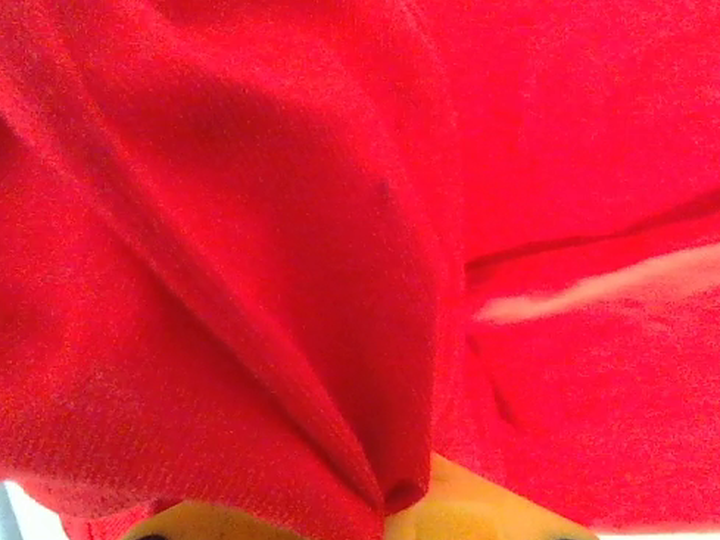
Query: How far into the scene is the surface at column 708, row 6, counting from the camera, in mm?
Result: about 179 millimeters
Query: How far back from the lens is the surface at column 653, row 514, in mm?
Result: about 229 millimeters
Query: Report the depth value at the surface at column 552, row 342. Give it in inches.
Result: about 9.0 inches
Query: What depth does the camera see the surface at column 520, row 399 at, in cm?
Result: about 23.9 centimeters
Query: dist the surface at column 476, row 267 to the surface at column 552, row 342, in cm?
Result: about 4.2 centimeters
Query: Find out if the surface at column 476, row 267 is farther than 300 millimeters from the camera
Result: nope
